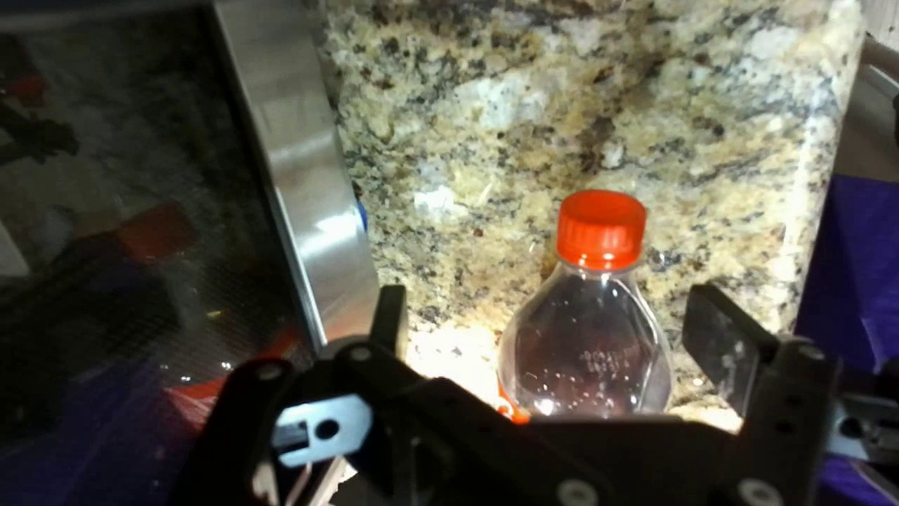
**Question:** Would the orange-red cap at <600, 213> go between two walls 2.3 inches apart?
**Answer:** Yes.

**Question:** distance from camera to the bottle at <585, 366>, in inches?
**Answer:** 7.4 inches.

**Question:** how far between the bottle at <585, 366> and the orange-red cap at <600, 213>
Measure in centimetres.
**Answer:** 5.7 centimetres.

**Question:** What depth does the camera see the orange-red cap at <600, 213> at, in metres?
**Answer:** 0.173 metres.

